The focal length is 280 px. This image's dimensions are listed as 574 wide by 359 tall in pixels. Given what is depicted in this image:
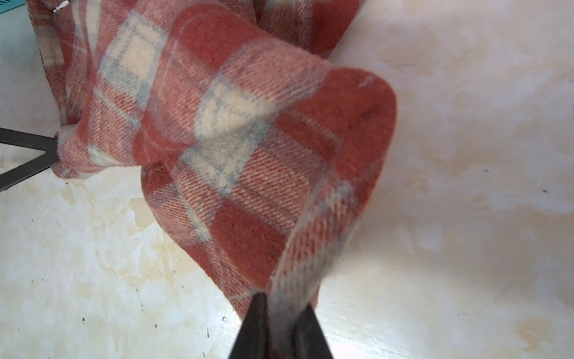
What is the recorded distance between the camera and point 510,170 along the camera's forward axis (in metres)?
0.145

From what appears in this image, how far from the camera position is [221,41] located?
11.8cm

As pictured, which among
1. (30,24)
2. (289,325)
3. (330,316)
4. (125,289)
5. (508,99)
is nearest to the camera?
(289,325)

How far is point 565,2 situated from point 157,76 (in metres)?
0.214

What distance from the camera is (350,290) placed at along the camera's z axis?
0.567 ft

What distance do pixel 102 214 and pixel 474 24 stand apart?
322mm

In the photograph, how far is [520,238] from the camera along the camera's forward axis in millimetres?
143

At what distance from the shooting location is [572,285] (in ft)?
0.447

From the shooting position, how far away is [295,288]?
0.084 metres

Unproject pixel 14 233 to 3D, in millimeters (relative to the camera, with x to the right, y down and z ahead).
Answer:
(-315, 57, 315)

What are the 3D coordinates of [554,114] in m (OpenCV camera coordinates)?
(0.133, -0.031, 0.139)

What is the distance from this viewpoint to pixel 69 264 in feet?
0.898

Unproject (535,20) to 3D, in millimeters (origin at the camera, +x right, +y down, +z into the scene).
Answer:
(131, -79, 142)

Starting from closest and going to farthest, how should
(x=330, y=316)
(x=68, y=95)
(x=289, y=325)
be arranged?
(x=289, y=325) < (x=330, y=316) < (x=68, y=95)

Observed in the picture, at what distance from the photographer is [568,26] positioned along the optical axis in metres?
0.138

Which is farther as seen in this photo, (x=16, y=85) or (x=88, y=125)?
(x=16, y=85)

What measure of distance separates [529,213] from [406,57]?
0.100m

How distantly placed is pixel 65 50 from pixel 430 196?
0.345 metres

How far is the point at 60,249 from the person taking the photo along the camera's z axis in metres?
0.281

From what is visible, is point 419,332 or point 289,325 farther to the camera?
point 419,332

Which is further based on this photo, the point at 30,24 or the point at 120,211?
the point at 30,24

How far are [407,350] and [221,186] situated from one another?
13.0 cm

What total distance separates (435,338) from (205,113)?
0.160 m
